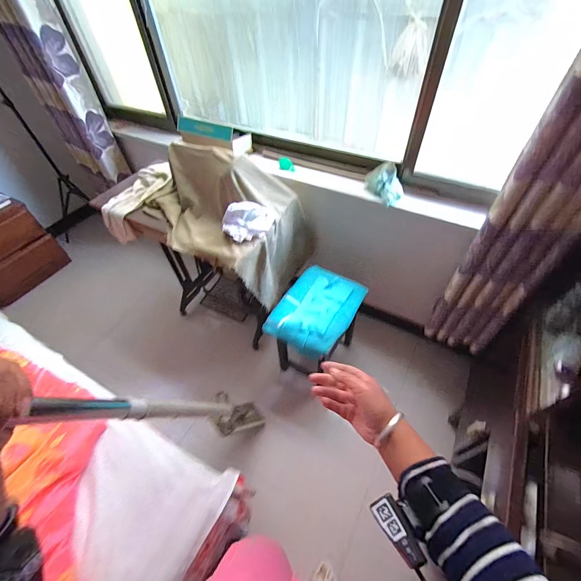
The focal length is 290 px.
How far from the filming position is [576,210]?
0.766m

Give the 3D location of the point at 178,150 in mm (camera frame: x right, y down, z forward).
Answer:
(-417, -524, 1090)

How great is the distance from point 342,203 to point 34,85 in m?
1.857

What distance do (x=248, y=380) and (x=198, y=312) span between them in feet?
2.193

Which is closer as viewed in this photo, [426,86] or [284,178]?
[426,86]

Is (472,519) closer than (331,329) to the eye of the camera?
Yes

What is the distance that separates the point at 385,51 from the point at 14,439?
2178 millimetres

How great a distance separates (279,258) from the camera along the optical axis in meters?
1.352

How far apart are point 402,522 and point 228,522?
0.725 meters

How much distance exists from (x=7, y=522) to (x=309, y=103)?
2206 millimetres

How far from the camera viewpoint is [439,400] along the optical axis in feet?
4.642

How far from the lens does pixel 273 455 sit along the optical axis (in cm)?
131.9

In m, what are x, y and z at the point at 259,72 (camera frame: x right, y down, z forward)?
(-0.213, -1.496, 2.005)

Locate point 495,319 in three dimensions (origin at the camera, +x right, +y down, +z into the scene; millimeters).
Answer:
(781, 111, 1112)

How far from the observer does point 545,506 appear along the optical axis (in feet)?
1.816

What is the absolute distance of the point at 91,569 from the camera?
2.215 feet

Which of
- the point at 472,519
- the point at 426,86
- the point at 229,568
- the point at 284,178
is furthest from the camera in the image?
the point at 284,178

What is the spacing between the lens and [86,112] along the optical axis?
5.213 ft

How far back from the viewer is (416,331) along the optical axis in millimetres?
1520

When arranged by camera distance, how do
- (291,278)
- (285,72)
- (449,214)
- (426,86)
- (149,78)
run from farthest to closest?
(149,78)
(285,72)
(291,278)
(449,214)
(426,86)

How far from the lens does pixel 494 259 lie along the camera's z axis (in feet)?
3.135

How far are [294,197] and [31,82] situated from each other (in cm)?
172.4
